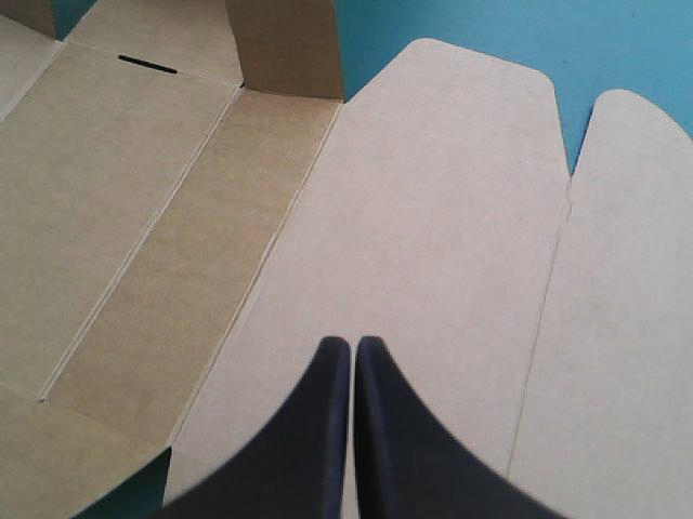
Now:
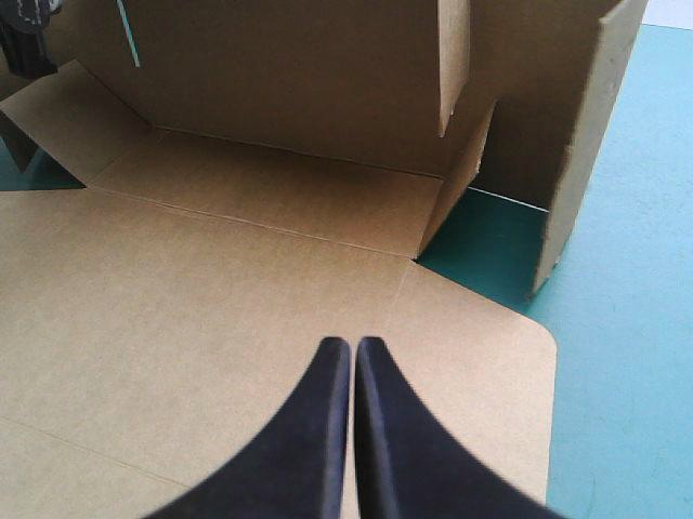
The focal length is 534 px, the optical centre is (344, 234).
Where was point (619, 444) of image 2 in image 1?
out of view
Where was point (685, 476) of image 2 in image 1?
out of view
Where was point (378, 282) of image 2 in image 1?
hidden
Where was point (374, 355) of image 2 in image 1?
on the gripper
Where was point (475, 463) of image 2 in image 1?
on the gripper
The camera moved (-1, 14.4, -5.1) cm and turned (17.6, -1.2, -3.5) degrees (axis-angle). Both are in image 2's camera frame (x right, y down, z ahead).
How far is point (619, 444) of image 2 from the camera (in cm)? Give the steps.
Same point in image 1: out of view, so can't triangulate
Depth by eye: about 27.3 cm
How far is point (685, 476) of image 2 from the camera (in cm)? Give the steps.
Same point in image 1: out of view, so can't triangulate
Depth by eye: about 26.1 cm
